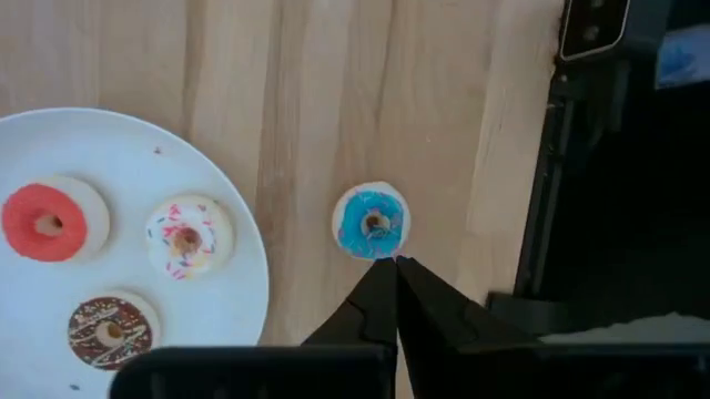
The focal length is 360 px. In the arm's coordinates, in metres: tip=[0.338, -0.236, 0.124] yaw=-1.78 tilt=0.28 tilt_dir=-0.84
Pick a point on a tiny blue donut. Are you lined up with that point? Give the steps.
Tiny blue donut: pixel (374, 220)
Spot straight below the gripper: (344, 213)
Gap right in the picture: about 0.018 m
Gap up in the picture: about -0.004 m
Picture right, in the arm's axes = (cos(yaw), sin(yaw)) = (cos(-1.78), sin(-1.78)) = (-0.208, -0.978)
Picture up, in the arm's axes = (-sin(yaw), cos(yaw)) = (0.978, -0.208)
Move = gap right * picture right + gap up * picture up = 0.018 * (-0.208, -0.978) + (-0.004) * (0.978, -0.208) = (-0.008, -0.017) m
Target = tip + move = (0.338, -0.236) + (-0.008, -0.017) = (0.330, -0.253) m
Length of the move = sqrt((-0.008)^2 + (-0.017)^2) = 0.019 m
Lined up (within 0.02 m)? 0.019 < 0.02, so yes
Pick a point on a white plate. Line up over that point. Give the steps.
White plate: pixel (112, 145)
Spot straight below the gripper: (344, 213)
Gap right in the picture: about -0.131 m
Gap up in the picture: about 0.041 m
Picture right, in the arm's axes = (cos(yaw), sin(yaw)) = (cos(-1.78), sin(-1.78)) = (-0.208, -0.978)
Picture up, in the arm's axes = (-sin(yaw), cos(yaw)) = (0.978, -0.208)
Move = gap right * picture right + gap up * picture up = -0.131 * (-0.208, -0.978) + 0.041 * (0.978, -0.208) = (0.067, 0.120) m
Target = tip + move = (0.338, -0.236) + (0.067, 0.120) = (0.405, -0.116) m
Length of the move = sqrt(0.067^2 + 0.120^2) = 0.137 m
Lined up already (within 0.02 m)? 0.137 >= 0.02, so no
